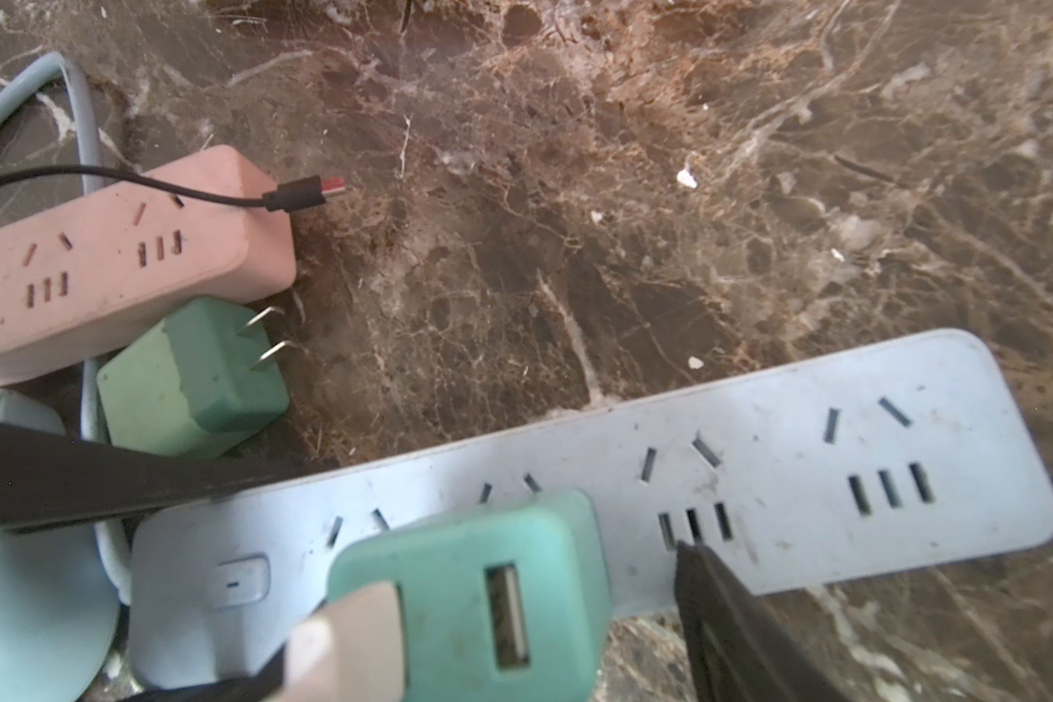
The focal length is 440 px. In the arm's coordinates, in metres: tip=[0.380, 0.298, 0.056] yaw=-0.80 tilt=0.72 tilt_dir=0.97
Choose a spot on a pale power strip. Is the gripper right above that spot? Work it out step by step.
Pale power strip: at (40, 295)
Going straight down, the gripper lands at: (537, 573)
Offset right in the image ≈ -0.170 m
Offset up in the image ≈ 0.068 m
Image right, in the arm's axes = (cos(yaw), sin(yaw)) = (cos(-0.80), sin(-0.80)) = (0.697, -0.717)
Image up, in the arm's axes = (-sin(yaw), cos(yaw)) = (0.717, 0.697)
Move = offset right · image right + offset up · image up = -0.170 · (0.697, -0.717) + 0.068 · (0.717, 0.697) = (-0.070, 0.169) m
Target = tip + move = (0.380, 0.298) + (-0.070, 0.169) = (0.310, 0.467) m
Length of the move = √((-0.070)² + 0.169²) = 0.183 m
Lined up (within 0.02 m)? 0.183 ≥ 0.02, so no
